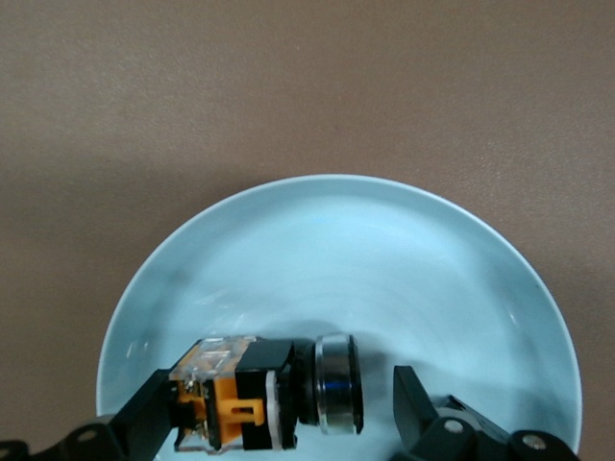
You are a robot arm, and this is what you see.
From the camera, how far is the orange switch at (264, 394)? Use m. 0.122 m.
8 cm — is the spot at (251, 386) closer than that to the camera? No.
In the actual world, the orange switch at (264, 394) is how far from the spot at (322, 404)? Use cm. 2.0 cm.
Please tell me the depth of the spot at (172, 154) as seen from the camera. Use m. 0.153 m.
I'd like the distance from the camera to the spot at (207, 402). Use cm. 12.4 cm.
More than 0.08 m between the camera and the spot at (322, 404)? Yes.
